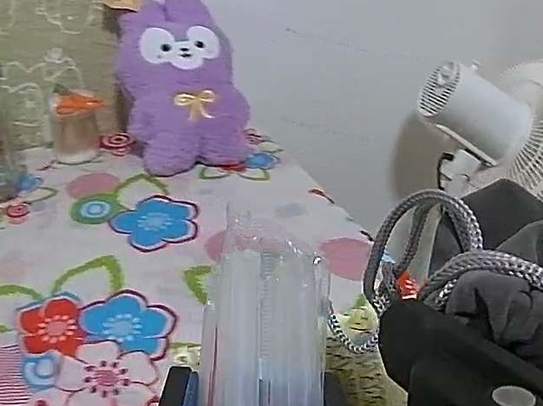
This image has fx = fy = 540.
> Sweeping your gaze up the frame from its lower edge, which would you notice first, the white fan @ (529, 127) or the purple plush bunny?
1: the purple plush bunny
2: the white fan
2
> After turning the printed photo 360 degrees, which side of the white fan is the purple plush bunny on, left or right?
1: right
2: left
2
> If a robot told to pick up whichever of the white fan or the purple plush bunny is on the left grabbed the wrong one, which did it grab?
1: the white fan
2: the purple plush bunny
1
> Which of the purple plush bunny or the white fan has the larger y coordinate if y increases upward in the image?
1: the purple plush bunny
2: the white fan
1
